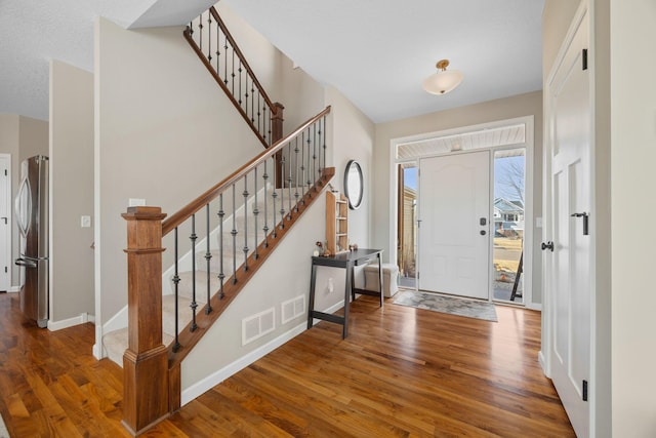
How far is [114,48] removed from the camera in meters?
2.13

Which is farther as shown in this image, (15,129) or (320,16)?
(15,129)

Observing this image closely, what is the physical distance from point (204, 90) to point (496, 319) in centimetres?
393

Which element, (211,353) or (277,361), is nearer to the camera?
(211,353)

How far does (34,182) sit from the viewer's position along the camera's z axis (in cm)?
273

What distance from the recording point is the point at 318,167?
3330mm

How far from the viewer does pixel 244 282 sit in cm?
194

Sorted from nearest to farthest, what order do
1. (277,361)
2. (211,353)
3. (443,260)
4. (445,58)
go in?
(211,353) < (277,361) < (445,58) < (443,260)

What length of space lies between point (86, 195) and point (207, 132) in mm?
1371

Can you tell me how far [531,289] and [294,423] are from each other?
316 cm

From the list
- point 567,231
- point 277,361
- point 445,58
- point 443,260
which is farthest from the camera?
point 443,260

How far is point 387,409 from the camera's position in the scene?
1.53m

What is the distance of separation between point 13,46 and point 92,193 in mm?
1327

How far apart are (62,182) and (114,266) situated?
118 cm

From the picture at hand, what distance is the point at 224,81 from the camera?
3248 millimetres

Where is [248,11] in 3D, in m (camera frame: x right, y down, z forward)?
(-0.61, -1.59, 2.07)

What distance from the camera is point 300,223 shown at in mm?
2539

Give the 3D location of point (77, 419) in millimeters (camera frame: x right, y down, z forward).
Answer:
(-1323, 1055, 1427)

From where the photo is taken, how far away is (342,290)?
3.31 m

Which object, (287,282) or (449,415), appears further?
(287,282)

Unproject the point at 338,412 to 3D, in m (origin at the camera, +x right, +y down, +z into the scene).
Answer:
(0.06, 1.08, 1.50)

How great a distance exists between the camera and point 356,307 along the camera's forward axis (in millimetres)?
3311

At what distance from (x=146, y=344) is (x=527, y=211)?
393 cm
